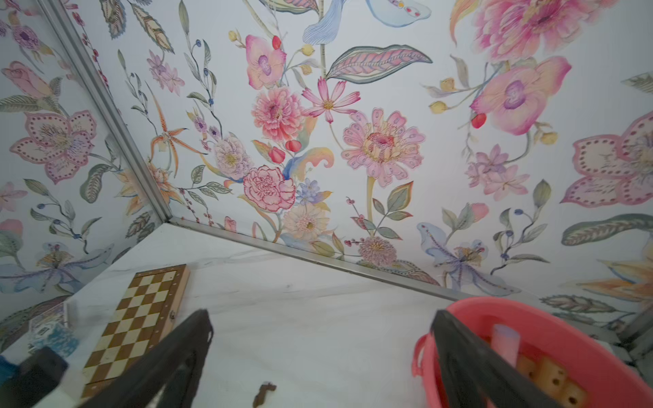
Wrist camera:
What distance is point (380,85) from the camera at? Round it. Answer in a sentence.
Answer: Point (380,85) sits about 0.38 m away.
In this image, which is closer: point (270,21) or the pale lilac shaft at (507,344)? Answer in a sentence.
Answer: It's the pale lilac shaft at (507,344).
Depth-wise, which is further back, point (254,333) or point (83,57)? Tell me briefly.
Answer: Probably point (83,57).
what is distance of point (373,187) to the camera
Round it. Tell me briefly.
Answer: Depth: 0.48 m.
